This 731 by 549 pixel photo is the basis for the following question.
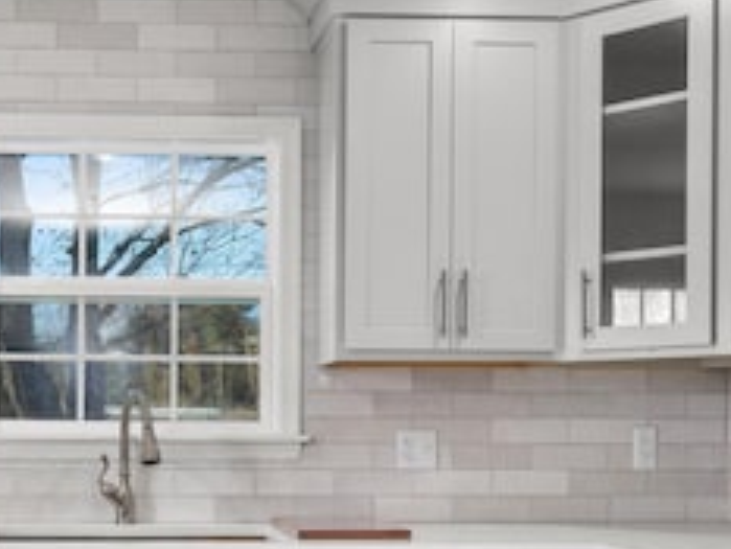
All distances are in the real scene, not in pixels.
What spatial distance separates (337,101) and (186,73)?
52 centimetres

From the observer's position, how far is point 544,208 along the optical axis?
140 inches

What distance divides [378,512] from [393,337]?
1.96 feet

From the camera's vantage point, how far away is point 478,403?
3.80 metres

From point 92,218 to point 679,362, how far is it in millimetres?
1753

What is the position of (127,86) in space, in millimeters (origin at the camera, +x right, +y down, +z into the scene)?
(-718, -562, 3721)

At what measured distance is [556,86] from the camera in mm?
3600

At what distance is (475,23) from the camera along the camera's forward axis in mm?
3585

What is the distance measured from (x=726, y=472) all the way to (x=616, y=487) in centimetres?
33

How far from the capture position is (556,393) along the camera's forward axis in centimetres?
383

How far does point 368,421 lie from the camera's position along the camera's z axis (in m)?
3.75

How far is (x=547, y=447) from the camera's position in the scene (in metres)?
3.81

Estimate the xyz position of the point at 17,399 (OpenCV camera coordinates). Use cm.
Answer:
(-105, 38, 362)

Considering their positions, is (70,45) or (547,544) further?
(70,45)

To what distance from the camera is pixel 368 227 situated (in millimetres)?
3484

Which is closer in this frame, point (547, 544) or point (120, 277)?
point (547, 544)

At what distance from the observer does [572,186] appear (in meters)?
3.54

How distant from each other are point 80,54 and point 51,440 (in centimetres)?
116

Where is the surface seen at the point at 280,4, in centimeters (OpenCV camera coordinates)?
(-27, -80, 383)

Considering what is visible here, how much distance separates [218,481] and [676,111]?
1606 millimetres
